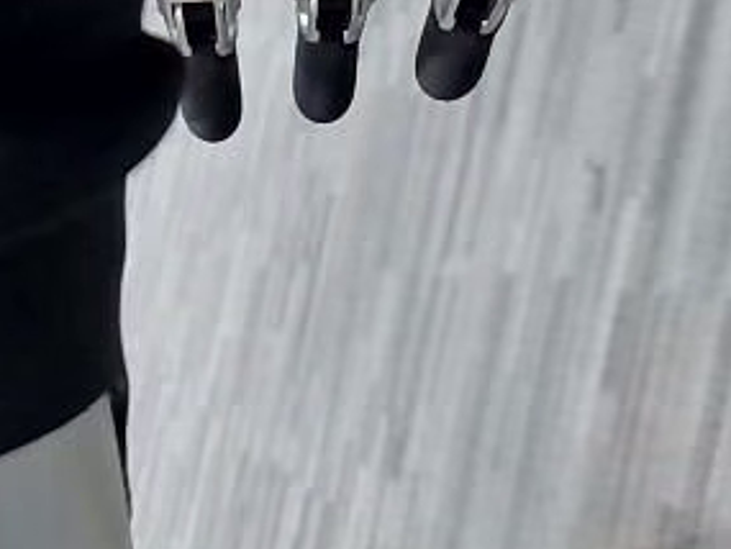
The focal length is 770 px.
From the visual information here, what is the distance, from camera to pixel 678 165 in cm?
89.3

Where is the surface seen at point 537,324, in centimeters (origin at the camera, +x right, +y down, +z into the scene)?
(23.3, 6.8, 108.7)

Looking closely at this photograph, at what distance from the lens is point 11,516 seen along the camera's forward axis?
0.195 feet

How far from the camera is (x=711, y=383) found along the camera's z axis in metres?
0.814

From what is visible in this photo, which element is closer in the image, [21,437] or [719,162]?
[21,437]

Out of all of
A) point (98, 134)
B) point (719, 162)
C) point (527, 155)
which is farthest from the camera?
point (527, 155)

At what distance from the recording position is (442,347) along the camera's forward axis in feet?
4.313

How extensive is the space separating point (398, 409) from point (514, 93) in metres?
0.591

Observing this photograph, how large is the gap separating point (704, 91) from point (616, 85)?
15.4cm

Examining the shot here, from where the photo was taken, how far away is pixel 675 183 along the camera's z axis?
2.930 feet

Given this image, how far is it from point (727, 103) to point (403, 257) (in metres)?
0.745

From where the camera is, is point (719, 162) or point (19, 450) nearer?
point (19, 450)

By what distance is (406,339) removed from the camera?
1441 mm

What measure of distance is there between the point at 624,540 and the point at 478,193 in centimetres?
59.6

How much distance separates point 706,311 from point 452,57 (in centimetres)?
73.1

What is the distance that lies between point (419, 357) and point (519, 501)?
0.375 metres

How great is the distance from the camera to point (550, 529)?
99.8 centimetres

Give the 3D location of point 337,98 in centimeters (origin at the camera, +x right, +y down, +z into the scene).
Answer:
(-0.7, -4.4, 19.0)

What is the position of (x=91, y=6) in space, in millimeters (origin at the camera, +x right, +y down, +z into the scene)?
(-16, -15, 43)

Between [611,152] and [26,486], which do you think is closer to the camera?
[26,486]

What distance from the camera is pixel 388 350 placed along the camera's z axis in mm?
1499

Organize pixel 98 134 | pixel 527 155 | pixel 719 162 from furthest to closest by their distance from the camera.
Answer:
pixel 527 155 > pixel 719 162 > pixel 98 134

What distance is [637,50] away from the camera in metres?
0.989
